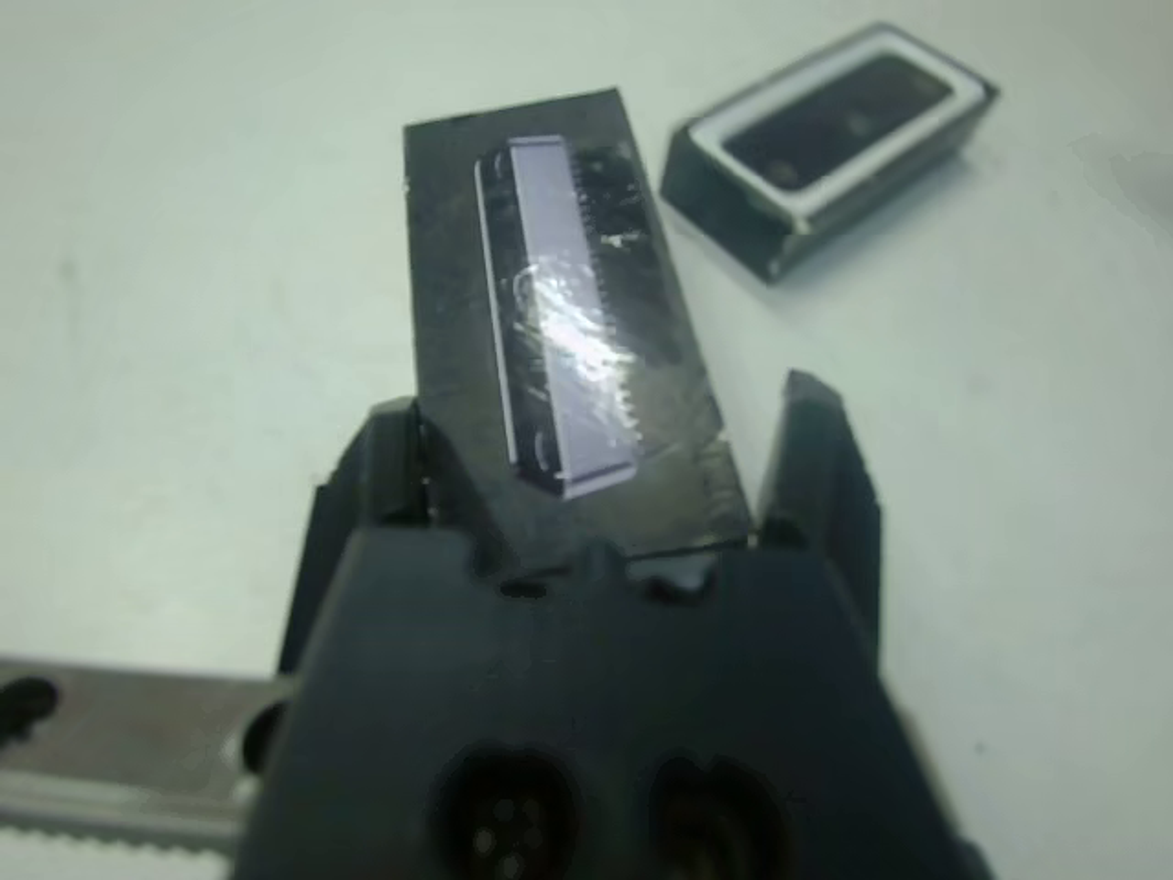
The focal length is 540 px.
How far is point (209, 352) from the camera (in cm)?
13.0
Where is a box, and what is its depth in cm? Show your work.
Location: (569, 407)
Edges: (416, 359), (686, 314)
Size in pixels = √((686 − 416)² + (359 − 314)²) = 274 px
Actual size ≈ 5.2 cm
Depth = focal length × actual size / size in pixels = 540 × 5.2 / 274 = 10.2 cm
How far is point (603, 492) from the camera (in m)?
0.09
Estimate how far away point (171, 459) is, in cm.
11.7
